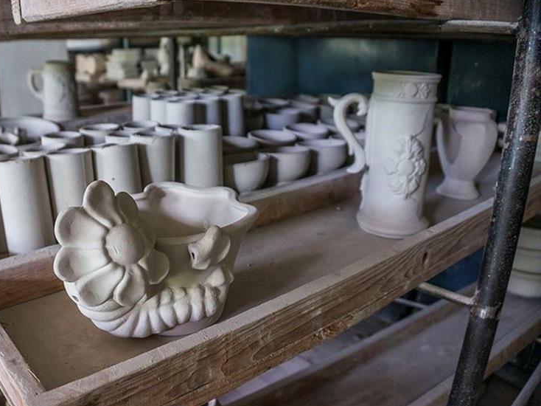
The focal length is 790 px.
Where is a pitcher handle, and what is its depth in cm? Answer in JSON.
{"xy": [346, 129], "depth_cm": 117.7}
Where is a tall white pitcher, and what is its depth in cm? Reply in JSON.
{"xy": [392, 150], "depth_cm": 113.6}
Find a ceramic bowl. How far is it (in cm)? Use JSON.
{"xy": [287, 163], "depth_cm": 127.9}
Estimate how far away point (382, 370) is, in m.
1.487
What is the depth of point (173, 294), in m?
0.884
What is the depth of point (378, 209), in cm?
115.7
